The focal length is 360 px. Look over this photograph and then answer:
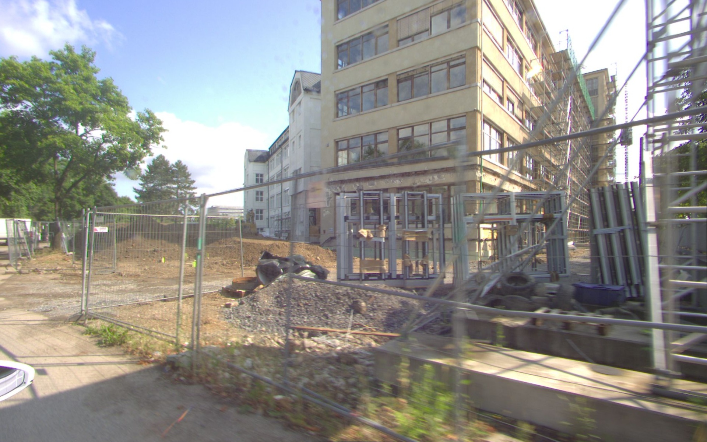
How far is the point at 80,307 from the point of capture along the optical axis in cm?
814

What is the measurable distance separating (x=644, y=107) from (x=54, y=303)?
1150cm

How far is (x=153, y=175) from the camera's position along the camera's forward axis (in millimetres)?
78716

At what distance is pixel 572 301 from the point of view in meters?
6.06

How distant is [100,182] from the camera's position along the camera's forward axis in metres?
25.0

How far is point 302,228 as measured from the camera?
42477 millimetres

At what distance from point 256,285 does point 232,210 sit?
5267 mm

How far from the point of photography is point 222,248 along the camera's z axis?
19.9 m

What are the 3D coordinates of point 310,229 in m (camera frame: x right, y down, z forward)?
(-5.05, 0.20, 42.39)

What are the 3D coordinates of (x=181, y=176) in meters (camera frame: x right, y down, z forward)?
(-37.28, -10.59, 78.26)

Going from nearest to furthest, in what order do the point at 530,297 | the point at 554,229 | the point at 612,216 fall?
the point at 530,297, the point at 612,216, the point at 554,229

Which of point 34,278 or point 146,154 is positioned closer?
point 34,278

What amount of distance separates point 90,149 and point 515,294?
29.3m

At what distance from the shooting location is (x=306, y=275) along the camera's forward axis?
29.4 feet

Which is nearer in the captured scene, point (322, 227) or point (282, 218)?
point (322, 227)

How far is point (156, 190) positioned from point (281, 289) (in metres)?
81.2

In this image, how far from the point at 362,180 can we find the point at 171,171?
6595 cm

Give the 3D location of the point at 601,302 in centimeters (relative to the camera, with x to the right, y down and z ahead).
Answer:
(392, 115, 573)

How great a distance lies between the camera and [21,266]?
54.6 feet

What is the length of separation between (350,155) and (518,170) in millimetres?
16133

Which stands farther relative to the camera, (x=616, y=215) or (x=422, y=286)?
(x=422, y=286)

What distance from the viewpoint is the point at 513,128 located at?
3.16 meters

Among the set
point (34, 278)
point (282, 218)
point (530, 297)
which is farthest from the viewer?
point (282, 218)
